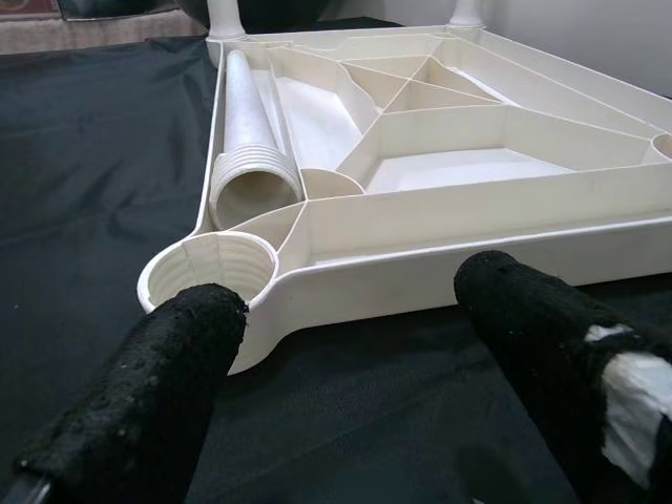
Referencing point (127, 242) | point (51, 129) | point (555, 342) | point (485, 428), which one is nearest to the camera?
point (555, 342)

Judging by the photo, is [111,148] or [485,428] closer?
[485,428]

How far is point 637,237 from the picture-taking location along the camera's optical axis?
0.607 ft

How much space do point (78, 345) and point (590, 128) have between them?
0.324 m

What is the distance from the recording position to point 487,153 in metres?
0.322

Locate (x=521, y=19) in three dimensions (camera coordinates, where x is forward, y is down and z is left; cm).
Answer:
(57.9, -31.3, -24.2)

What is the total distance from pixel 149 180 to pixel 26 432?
192 millimetres

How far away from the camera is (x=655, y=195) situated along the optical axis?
0.758ft

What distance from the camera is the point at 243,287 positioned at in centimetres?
17.9

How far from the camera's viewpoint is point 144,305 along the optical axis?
14.7 cm

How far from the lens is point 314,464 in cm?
14.1

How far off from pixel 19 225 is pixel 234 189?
15.4 centimetres

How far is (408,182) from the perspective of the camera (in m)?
0.284

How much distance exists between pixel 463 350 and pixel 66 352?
0.550ft

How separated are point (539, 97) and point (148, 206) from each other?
344 mm

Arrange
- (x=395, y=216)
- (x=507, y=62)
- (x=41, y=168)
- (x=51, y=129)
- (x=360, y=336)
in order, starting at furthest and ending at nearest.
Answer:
(x=507, y=62) → (x=51, y=129) → (x=41, y=168) → (x=395, y=216) → (x=360, y=336)

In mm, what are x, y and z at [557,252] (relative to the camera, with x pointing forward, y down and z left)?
(182, 1, -91)

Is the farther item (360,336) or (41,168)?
(41,168)

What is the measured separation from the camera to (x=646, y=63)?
474 mm

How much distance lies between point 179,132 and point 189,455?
1.153 ft

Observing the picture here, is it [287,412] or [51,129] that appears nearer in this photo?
[287,412]

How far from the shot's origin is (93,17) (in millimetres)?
872

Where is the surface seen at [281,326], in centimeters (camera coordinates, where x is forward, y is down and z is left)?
(17.2, 3.0, 2.4)
